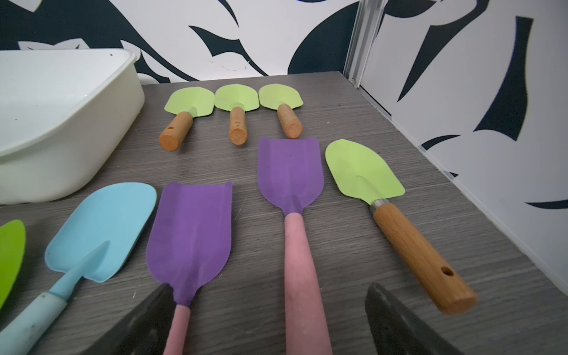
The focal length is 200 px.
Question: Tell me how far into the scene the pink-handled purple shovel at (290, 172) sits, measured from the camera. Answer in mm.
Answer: It's roughly 221 millimeters from the lens.

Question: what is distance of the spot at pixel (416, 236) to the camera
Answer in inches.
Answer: Roughly 5.9 inches from the viewpoint.

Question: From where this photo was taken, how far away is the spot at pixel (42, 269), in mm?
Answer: Its depth is about 163 millimeters.

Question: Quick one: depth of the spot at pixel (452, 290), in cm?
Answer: Estimated at 11.9 centimeters.

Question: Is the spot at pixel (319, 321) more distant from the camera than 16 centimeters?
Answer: No

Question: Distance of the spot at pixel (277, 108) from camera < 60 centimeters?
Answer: Yes

